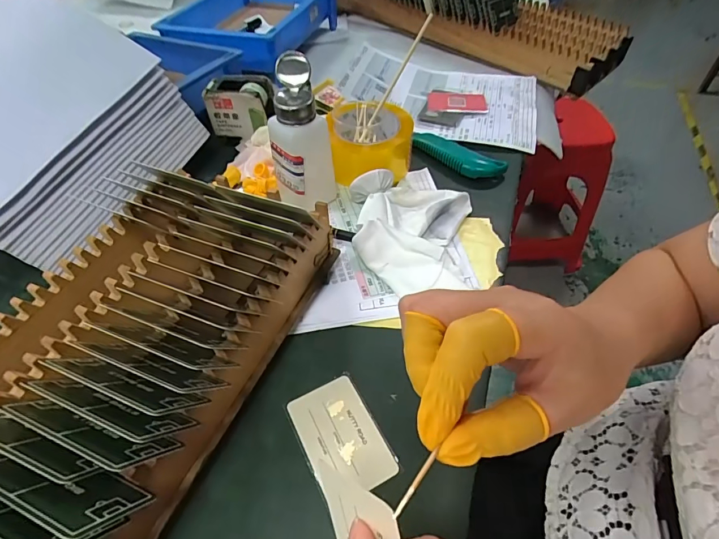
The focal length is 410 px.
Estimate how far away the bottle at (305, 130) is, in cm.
42.5
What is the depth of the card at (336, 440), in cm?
30.4
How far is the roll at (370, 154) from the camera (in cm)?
49.9
